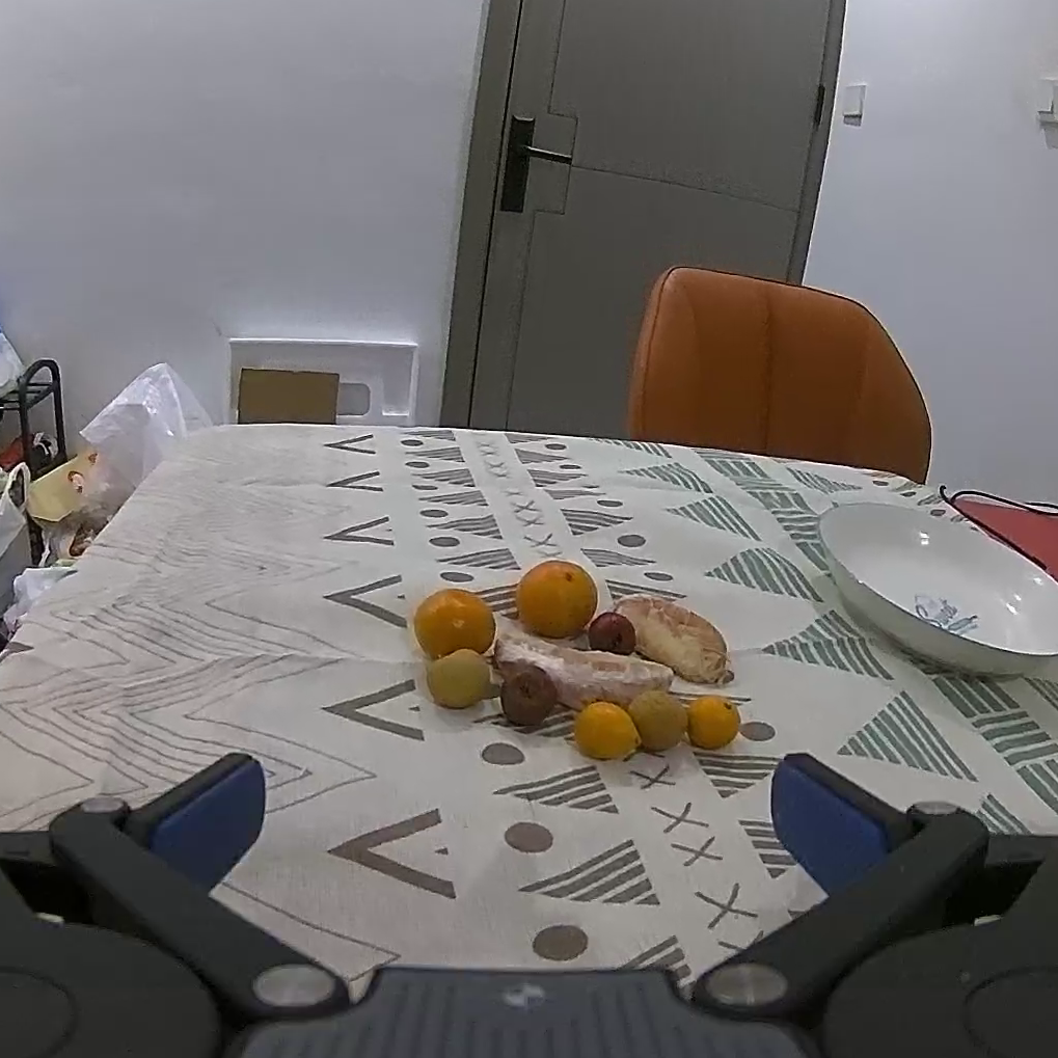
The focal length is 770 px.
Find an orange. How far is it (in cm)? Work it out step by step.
Position in the image: (557, 593)
Endpoints: (517, 599), (597, 599)
Apparent span = 597 − 517 = 80 px
Physical span ≈ 4.1 cm
Distance from the camera = focal length × physical span ÷ apparent span = 770 × 4.1 ÷ 80 = 39.5 cm
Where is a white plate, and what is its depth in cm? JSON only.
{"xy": [937, 584], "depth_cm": 50.7}
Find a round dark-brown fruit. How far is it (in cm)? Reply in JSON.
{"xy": [527, 692], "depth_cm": 33.1}
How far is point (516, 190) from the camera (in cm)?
163.1
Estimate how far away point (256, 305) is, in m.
1.67
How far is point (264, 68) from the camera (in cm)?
139.7
